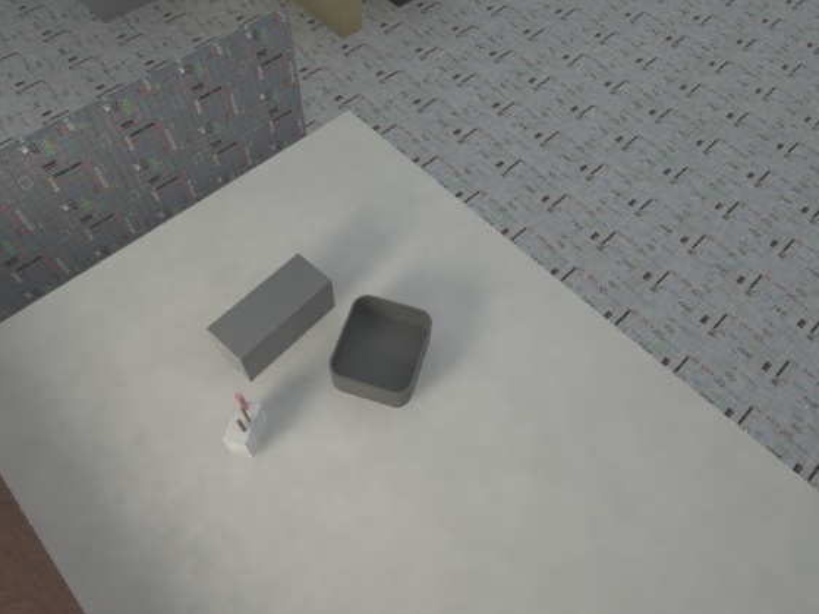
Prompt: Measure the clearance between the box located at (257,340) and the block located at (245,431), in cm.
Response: approximately 5.2cm

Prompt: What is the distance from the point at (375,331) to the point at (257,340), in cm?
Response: approximately 20.0cm

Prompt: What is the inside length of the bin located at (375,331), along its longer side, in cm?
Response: approximately 14.3cm

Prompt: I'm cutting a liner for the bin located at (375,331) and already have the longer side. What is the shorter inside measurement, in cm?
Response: approximately 12.5cm

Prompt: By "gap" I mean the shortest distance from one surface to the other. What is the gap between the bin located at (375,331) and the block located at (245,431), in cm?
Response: approximately 11.1cm

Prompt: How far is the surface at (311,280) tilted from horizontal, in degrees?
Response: approximately 0°

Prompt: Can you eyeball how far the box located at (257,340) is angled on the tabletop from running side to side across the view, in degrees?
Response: approximately 48°

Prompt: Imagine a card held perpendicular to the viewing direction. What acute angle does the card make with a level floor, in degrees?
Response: approximately 30°

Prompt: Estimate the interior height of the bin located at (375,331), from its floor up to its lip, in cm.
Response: approximately 5.3cm

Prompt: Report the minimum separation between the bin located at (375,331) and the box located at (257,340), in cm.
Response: approximately 4.1cm

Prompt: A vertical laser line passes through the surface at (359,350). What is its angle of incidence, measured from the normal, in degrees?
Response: approximately 0°

